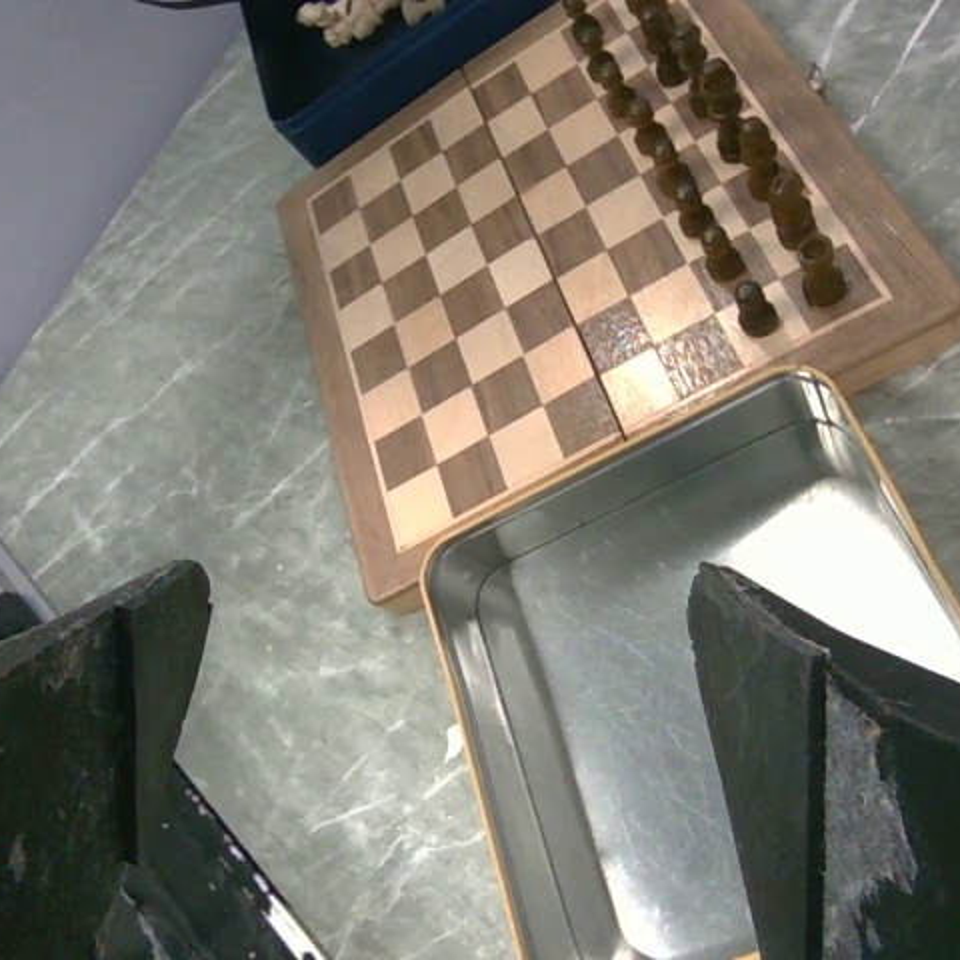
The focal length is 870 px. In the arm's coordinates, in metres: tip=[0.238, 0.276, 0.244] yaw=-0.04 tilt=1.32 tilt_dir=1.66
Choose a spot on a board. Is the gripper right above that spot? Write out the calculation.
Board: at (519, 315)
Spot straight below the gripper: (739, 740)
Error right in the picture ≈ -0.077 m
Error up in the picture ≈ 0.203 m
Picture right, in the arm's axes = (cos(yaw), sin(yaw)) = (cos(-0.04), sin(-0.04)) = (0.999, -0.040)
Picture up, in the arm's axes = (-sin(yaw), cos(yaw)) = (0.040, 0.999)
Move = error right × picture right + error up × picture up = -0.077 × (0.999, -0.040) + 0.203 × (0.040, 0.999) = (-0.069, 0.206) m
New position = tip + move = (0.238, 0.276) + (-0.069, 0.206) = (0.169, 0.482) m
Length of the move = √((-0.069)² + 0.206²) = 0.217 m
Lined up (within 0.02 m)? 0.217 ≥ 0.02, so no
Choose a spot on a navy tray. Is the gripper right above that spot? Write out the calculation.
Navy tray: at (425, 49)
Spot straight below the gripper: (739, 740)
Error right in the picture ≈ -0.122 m
Error up in the picture ≈ 0.384 m
Picture right, in the arm's axes = (cos(yaw), sin(yaw)) = (cos(-0.04), sin(-0.04)) = (0.999, -0.040)
Picture up, in the arm's axes = (-sin(yaw), cos(yaw)) = (0.040, 0.999)
Move = error right × picture right + error up × picture up = -0.122 × (0.999, -0.040) + 0.384 × (0.040, 0.999) = (-0.107, 0.388) m
New position = tip + move = (0.238, 0.276) + (-0.107, 0.388) = (0.131, 0.664) m
Length of the move = √((-0.107)² + 0.388²) = 0.402 m
Lined up (within 0.02 m)? 0.402 ≥ 0.02, so no
